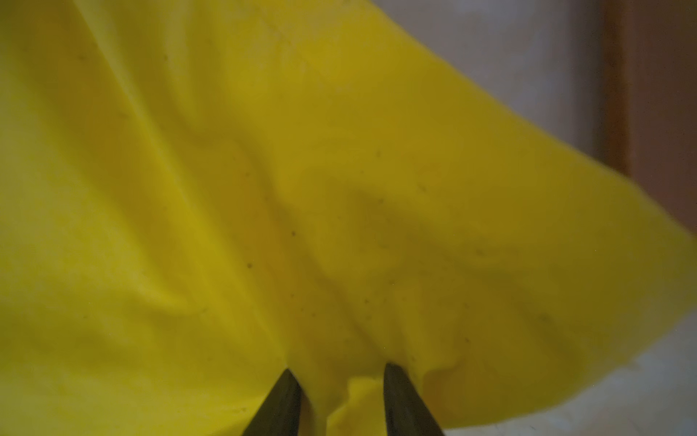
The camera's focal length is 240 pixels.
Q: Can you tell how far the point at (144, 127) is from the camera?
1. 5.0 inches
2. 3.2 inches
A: 2
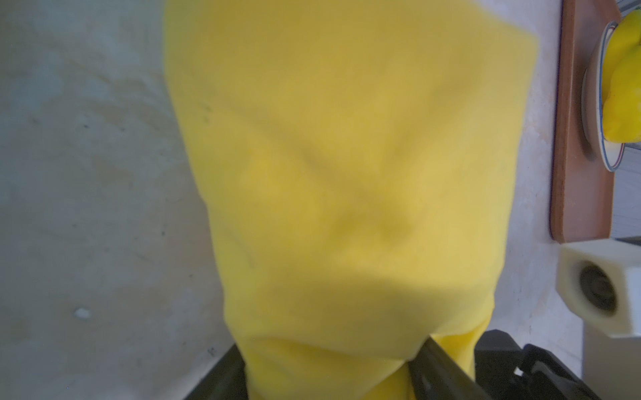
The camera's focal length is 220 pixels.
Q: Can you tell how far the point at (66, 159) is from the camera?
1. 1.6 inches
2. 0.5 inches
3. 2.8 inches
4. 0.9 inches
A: 3
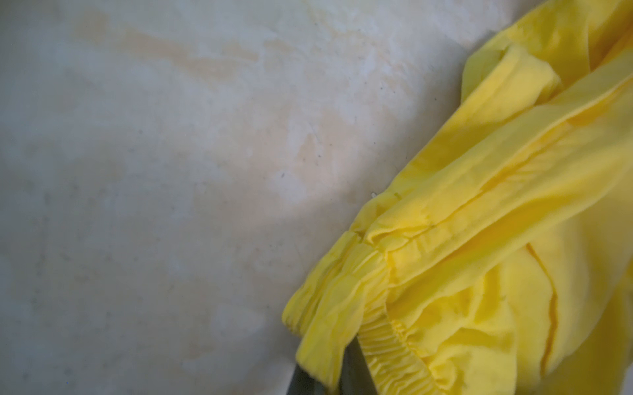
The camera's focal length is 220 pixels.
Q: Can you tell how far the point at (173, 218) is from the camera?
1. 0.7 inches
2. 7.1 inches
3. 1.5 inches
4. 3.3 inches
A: 4
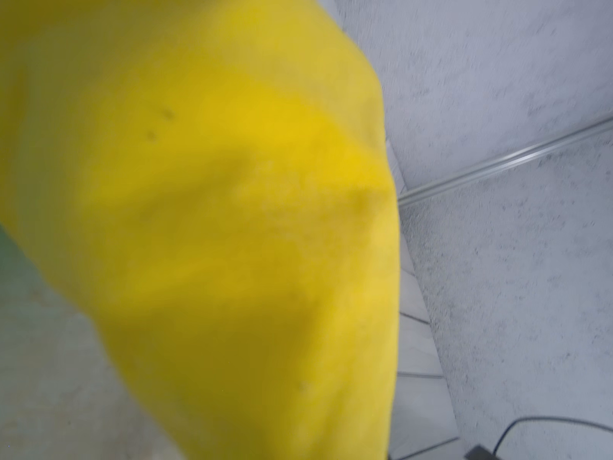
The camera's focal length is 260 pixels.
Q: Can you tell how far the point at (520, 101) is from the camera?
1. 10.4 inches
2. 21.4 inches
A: 2
